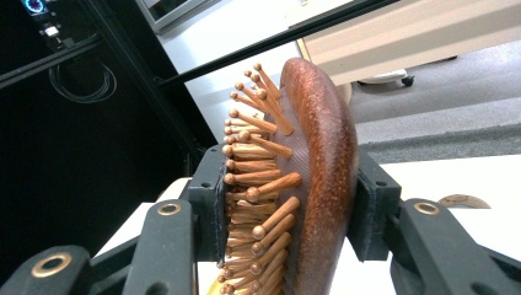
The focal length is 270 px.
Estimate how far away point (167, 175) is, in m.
1.575
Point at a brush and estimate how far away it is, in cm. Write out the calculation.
Location: (290, 150)
Opposite edges: (226, 174), (355, 179)
Span in the image = √((355 − 226)² + (179 − 174)²) = 129 px
Real span ≈ 4.4 cm
Depth = focal length × real span / span in the image = 270 × 4.4 / 129 = 9.2 cm
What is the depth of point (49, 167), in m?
1.145
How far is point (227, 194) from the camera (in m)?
0.095
